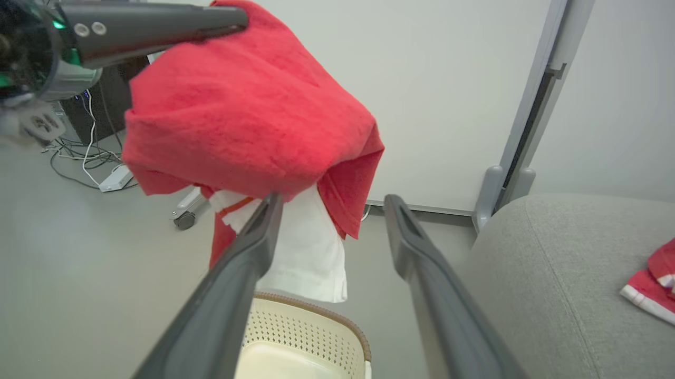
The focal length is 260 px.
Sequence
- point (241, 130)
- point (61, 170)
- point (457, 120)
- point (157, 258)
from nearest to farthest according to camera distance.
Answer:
point (241, 130) → point (457, 120) → point (157, 258) → point (61, 170)

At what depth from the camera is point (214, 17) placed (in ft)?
0.406

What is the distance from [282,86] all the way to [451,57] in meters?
0.591

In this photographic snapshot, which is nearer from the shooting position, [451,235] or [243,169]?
[243,169]

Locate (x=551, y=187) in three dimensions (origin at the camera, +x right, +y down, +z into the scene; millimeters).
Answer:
(587, 0, 678)

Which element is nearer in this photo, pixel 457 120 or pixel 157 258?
pixel 457 120

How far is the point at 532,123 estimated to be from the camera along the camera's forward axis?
612 millimetres

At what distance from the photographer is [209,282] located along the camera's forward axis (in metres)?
0.067

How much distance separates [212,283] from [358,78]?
65.5cm

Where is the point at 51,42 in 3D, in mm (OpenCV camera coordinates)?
(-106, -55, 90)

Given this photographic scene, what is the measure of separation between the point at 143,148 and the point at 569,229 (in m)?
0.454

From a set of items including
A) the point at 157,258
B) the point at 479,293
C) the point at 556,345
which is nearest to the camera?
the point at 556,345

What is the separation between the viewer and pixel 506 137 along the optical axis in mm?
636

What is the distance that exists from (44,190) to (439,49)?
169.2 centimetres

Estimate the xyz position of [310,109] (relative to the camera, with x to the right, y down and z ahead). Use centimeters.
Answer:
(-1.1, -3.5, 11.6)

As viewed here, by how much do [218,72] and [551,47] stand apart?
69.0cm

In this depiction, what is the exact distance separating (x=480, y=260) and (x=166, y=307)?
2.357ft

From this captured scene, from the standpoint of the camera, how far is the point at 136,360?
52.0 cm

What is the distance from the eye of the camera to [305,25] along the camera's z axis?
604mm

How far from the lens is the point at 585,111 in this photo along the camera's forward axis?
1.831ft

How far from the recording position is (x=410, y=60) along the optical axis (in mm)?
593

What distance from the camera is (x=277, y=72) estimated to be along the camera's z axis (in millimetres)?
122

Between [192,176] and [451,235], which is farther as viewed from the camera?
[451,235]
